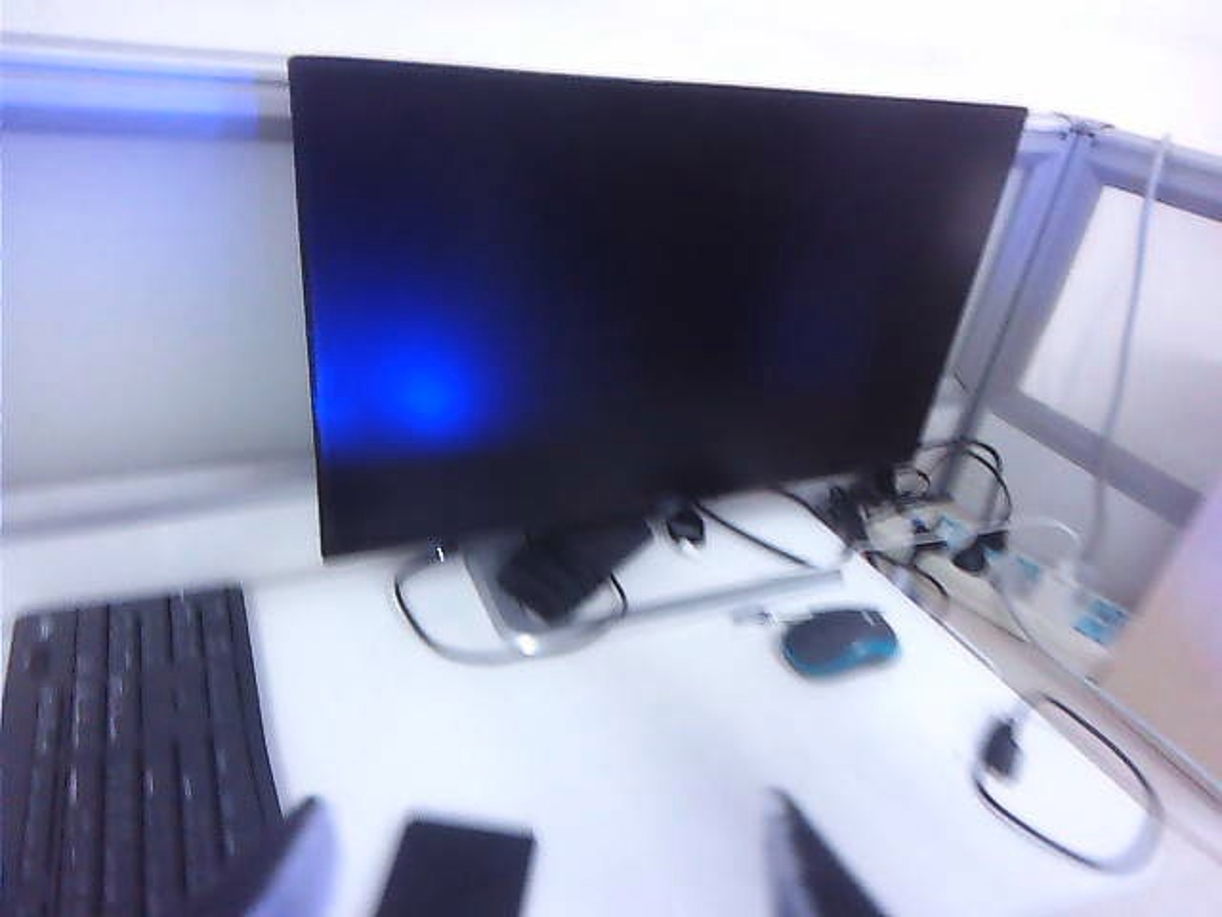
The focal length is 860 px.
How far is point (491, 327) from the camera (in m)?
0.562
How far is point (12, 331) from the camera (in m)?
0.538
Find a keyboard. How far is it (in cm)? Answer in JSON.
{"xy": [125, 841], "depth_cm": 9.0}
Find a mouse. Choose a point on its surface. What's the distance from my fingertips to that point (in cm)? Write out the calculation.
Where the fingertips would meet: pixel (542, 808), depth ≈ 9.5 cm
Mouse: pixel (837, 640), depth ≈ 68.5 cm
Forward = object depth − fingertip depth = 68.5 − 9.5 = 59.0 cm
Right of the fingertips ≈ 17.5 cm
Down from the fingertips ≈ 10.4 cm
Total distance = √(forward² + right² + down²) = √(59.0² + 17.5² + 10.4²) = 62.4 cm
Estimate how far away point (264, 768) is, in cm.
52.9
